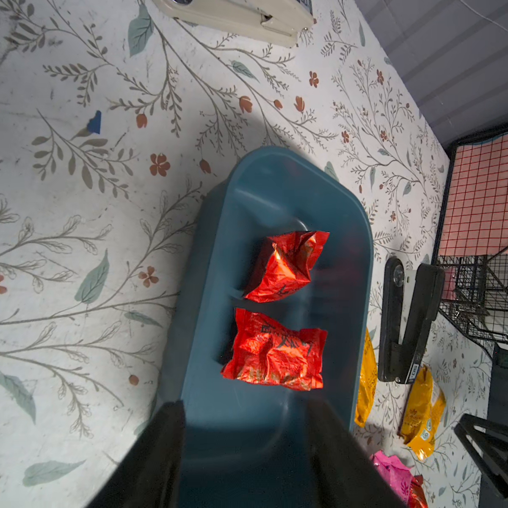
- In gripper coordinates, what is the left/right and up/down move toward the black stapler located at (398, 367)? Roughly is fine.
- 21 centimeters right, then 20 centimeters down
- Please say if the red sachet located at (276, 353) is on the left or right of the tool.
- Right
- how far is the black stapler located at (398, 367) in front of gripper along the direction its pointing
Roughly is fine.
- 21 centimeters
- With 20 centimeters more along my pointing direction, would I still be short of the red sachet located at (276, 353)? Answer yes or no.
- No
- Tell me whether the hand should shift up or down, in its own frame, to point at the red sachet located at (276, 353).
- Down
